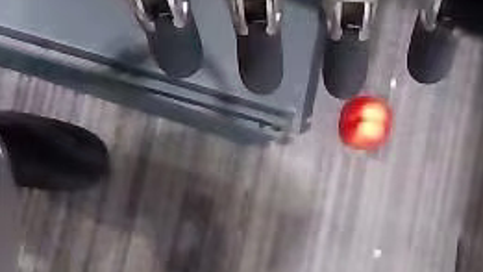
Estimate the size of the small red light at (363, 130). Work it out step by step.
True size ≈ 6.3 cm
Endpoints: (360, 151), (370, 94)
Size in the image = sqrt((370 - 360)^2 + (151 - 94)^2) = 58 px
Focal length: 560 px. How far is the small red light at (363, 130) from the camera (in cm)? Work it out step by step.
Distance from the camera = focal length * true size / size in the image = 560 * 6.3 / 58 = 60.8 cm
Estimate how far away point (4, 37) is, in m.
0.408
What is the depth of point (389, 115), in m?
0.629
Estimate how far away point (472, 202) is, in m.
0.722
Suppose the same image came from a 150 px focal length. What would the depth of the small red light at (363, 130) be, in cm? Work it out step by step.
Distance from the camera = focal length * true size / size in the image = 150 * 6.3 / 58 = 16.3 cm
